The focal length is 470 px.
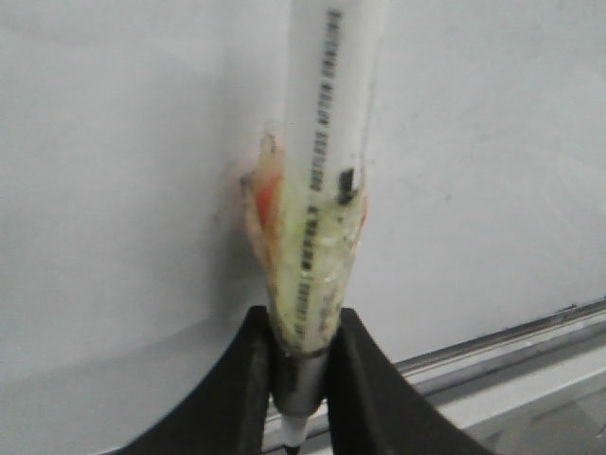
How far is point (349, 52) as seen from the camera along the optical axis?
0.241 feet

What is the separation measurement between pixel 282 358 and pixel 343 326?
0.02 meters

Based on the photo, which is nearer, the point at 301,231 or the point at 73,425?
the point at 301,231

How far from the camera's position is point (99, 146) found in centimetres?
9.1

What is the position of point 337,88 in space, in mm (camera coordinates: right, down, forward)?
(6, -19, 76)

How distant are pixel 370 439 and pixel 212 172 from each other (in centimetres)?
6.1

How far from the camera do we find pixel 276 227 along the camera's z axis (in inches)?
3.60

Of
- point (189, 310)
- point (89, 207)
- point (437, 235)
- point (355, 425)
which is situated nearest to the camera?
point (355, 425)

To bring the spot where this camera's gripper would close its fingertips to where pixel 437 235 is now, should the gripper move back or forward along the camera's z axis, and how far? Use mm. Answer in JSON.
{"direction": "forward", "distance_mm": 25}

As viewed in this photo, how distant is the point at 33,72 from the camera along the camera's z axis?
0.265 feet

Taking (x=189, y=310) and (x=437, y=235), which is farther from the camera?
(x=437, y=235)

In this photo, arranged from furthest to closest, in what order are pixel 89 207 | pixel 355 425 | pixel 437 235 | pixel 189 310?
pixel 437 235, pixel 189 310, pixel 89 207, pixel 355 425

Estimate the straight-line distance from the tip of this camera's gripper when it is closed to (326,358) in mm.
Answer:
12

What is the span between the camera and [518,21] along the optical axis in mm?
114

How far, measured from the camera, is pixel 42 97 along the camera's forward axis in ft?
0.27

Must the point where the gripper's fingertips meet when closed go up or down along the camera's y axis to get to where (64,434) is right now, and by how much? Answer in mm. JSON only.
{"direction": "down", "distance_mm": 26}

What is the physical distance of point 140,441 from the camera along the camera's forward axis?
6.2 centimetres

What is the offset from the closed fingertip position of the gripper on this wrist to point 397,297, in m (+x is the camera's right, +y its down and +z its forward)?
(0.030, -0.005, 0.033)

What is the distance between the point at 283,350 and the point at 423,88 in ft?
0.23

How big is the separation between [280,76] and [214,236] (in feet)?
0.13

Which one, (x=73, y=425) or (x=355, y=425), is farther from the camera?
(x=73, y=425)

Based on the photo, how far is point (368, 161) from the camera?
117mm

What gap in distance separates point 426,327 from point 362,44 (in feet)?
0.39

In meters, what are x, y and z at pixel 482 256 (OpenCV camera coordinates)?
(0.059, 0.016, 0.156)

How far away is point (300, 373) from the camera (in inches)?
4.10

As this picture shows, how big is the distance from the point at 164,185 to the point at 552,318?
0.576ft

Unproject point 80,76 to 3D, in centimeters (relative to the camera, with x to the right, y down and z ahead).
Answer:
(-4.0, -2.3, 8.4)
